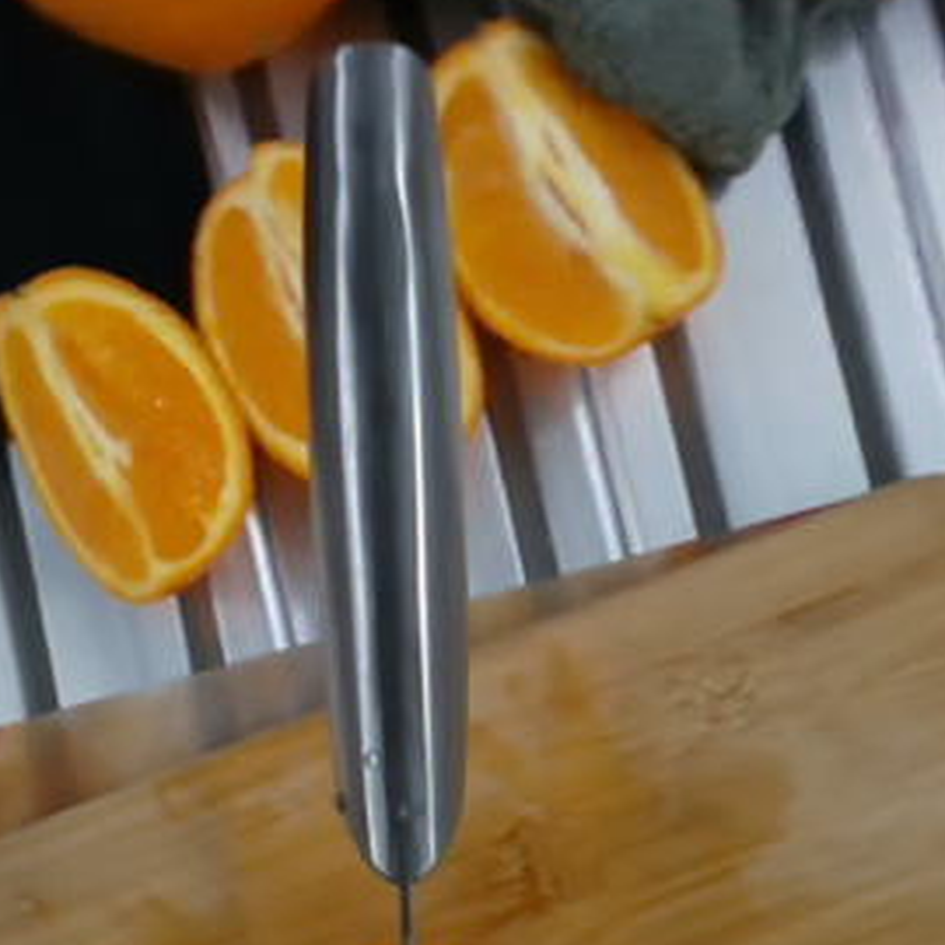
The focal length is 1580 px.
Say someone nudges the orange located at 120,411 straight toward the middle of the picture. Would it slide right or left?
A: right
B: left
A
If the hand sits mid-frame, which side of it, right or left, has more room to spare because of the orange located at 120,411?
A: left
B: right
B
